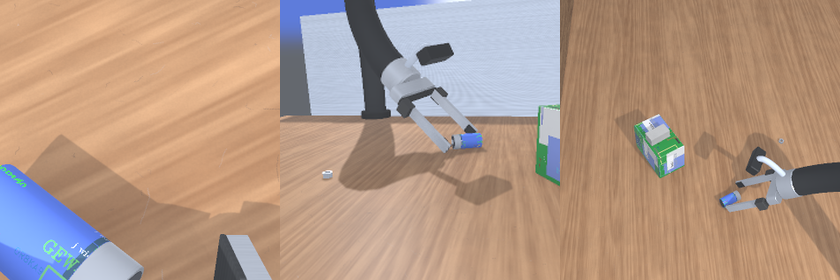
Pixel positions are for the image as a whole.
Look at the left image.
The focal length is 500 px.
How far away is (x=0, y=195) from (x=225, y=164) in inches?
2.88

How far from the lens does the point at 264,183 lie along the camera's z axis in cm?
16.2

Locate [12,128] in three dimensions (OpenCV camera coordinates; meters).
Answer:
(-0.045, -0.004, 0.173)

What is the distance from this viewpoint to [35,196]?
13.7 cm

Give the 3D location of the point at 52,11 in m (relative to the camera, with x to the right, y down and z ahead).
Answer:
(-0.034, -0.050, 0.196)

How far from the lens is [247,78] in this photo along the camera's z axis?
180 mm

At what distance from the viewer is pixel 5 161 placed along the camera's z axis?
167mm

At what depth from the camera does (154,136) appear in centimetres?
17.0

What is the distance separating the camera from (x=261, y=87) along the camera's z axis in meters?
0.178

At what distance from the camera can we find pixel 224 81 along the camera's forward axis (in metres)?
0.179

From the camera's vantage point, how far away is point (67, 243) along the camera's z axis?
0.420ft

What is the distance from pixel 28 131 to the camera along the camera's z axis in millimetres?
172

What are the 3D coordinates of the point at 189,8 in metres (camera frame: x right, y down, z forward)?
(0.018, -0.050, 0.194)
